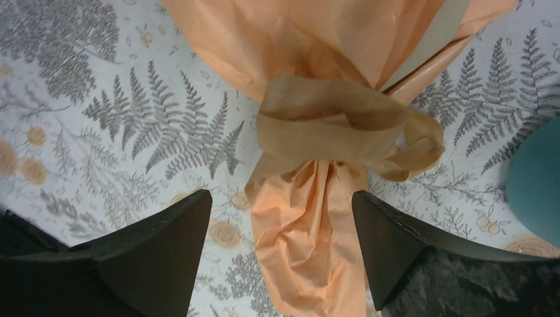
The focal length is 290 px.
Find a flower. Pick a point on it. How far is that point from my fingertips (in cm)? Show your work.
Where the fingertips would meet: pixel (281, 197), depth ≈ 14.9 cm
Flower: pixel (8, 156), depth ≈ 29.5 cm
Ahead = object depth - fingertip depth = 29.5 - 14.9 = 14.6 cm
Right of the fingertips ≈ -28.5 cm
Down from the fingertips ≈ -2.4 cm
Straight-line distance = sqrt(ahead^2 + right^2 + down^2) = sqrt(14.6^2 + (-28.5)^2 + (-2.4)^2) = 32.1 cm
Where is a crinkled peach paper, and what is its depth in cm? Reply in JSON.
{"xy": [310, 54], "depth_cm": 17.7}
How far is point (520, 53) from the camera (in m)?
0.193
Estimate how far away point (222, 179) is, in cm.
25.6
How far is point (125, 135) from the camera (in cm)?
26.4
